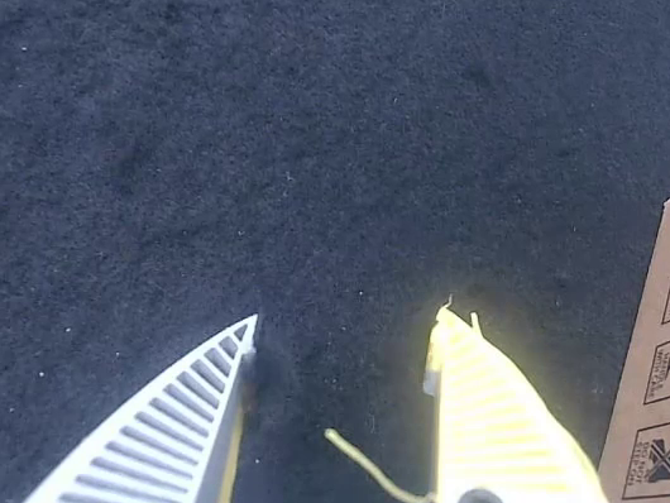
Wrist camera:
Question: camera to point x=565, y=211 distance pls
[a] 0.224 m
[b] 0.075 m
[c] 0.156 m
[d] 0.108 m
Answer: [a]

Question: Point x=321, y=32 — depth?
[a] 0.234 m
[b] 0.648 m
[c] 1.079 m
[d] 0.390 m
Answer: [a]

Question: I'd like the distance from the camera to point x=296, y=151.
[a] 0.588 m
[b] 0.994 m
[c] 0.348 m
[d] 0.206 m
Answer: [d]

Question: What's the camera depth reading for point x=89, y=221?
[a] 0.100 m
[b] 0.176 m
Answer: [b]

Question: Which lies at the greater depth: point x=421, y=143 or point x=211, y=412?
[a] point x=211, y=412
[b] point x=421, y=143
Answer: [b]

